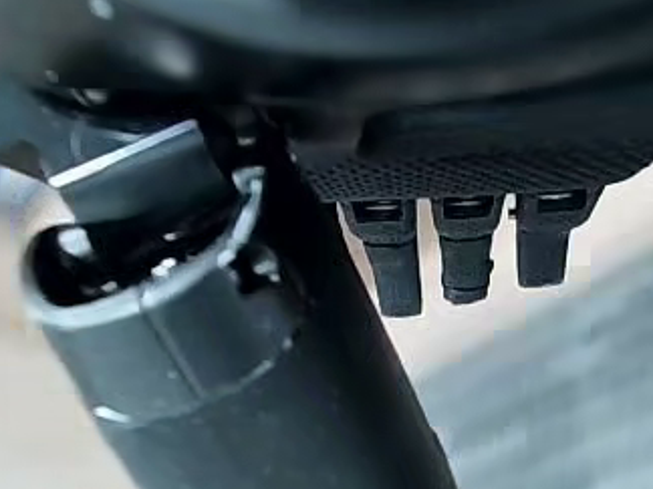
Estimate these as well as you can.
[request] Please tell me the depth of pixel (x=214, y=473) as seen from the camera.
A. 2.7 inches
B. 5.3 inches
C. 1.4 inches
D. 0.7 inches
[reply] A
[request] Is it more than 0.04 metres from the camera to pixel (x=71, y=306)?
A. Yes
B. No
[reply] A
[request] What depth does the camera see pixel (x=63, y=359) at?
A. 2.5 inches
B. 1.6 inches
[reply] A
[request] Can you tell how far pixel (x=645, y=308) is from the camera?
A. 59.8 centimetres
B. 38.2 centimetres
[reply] A
